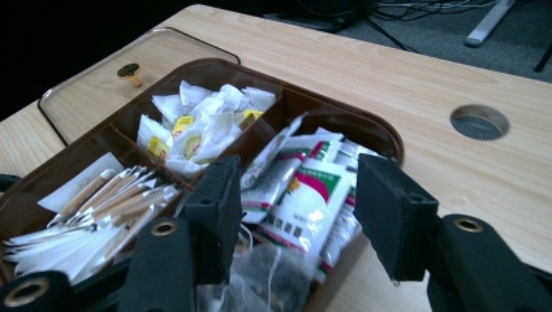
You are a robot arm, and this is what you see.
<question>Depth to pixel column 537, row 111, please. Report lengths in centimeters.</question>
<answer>It's roughly 27.5 cm from the lens.</answer>
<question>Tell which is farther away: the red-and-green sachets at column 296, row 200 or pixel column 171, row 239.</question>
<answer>The red-and-green sachets at column 296, row 200 is further away.</answer>
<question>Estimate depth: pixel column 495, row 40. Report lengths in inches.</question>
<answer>About 53.8 in.</answer>
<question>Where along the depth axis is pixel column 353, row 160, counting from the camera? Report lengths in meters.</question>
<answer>Looks like 0.221 m.</answer>
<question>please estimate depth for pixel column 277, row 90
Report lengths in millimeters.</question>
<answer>276 mm from the camera.</answer>
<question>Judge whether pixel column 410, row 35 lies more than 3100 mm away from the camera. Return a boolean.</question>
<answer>False</answer>
